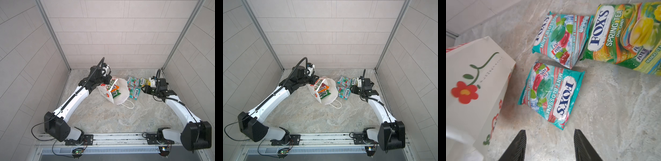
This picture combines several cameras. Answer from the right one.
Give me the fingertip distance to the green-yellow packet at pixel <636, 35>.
22.6 centimetres

